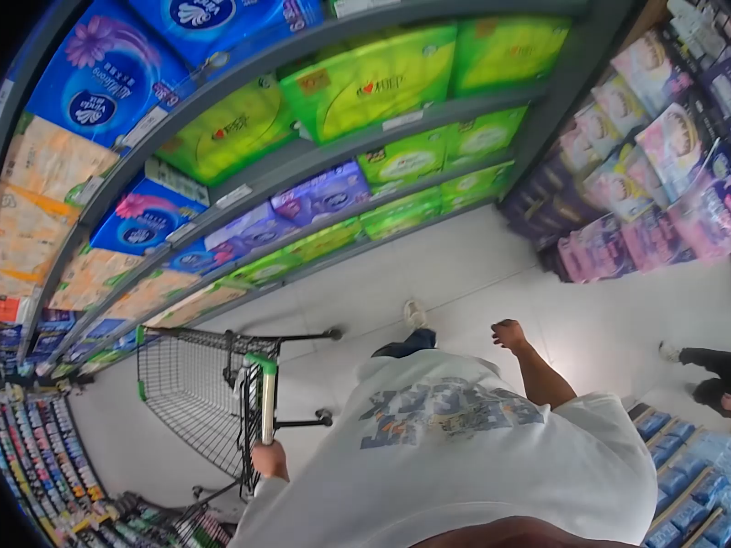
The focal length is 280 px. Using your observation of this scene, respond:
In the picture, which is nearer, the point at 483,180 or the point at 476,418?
the point at 476,418

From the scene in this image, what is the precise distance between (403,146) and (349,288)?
0.873 meters

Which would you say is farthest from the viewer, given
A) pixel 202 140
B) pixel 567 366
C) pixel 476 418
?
pixel 567 366

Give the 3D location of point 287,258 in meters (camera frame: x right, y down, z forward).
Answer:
(-0.346, -0.070, 1.217)

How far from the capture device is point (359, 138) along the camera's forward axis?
0.611 m

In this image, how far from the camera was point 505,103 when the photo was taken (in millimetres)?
601

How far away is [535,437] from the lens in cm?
19.2

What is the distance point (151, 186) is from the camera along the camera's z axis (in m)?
0.467

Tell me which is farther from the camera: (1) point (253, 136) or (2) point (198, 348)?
(2) point (198, 348)

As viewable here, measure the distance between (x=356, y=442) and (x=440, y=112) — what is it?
27.26 inches

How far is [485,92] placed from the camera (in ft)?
1.806

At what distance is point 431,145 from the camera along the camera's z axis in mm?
744

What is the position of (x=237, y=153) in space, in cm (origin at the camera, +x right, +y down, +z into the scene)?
(-32.1, -29.6, 59.8)

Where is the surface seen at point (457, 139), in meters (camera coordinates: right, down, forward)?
(0.266, -0.402, 0.736)

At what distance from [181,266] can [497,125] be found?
1.192 m

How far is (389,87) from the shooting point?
466 mm

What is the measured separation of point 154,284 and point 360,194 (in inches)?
36.06

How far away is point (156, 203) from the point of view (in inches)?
20.62

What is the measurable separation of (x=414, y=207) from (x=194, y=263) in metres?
0.921

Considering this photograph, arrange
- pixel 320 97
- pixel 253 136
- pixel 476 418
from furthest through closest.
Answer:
pixel 253 136, pixel 320 97, pixel 476 418

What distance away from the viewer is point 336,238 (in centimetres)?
121.8

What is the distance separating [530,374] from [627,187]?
503 millimetres

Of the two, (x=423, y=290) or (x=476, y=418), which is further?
(x=423, y=290)
